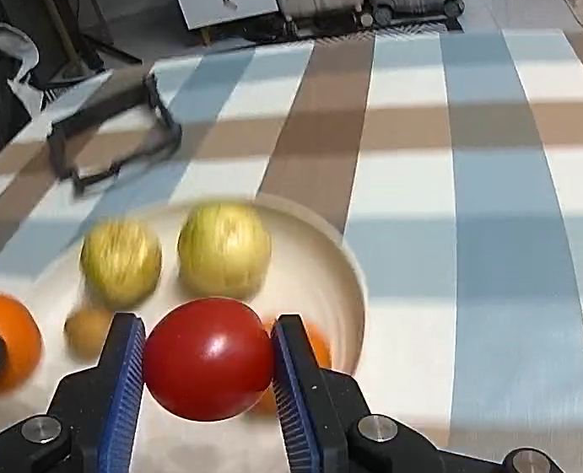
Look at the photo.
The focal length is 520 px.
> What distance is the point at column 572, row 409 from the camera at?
~19.1 centimeters
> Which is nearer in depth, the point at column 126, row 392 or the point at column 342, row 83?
the point at column 126, row 392
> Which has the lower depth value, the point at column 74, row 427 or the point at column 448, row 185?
the point at column 74, row 427
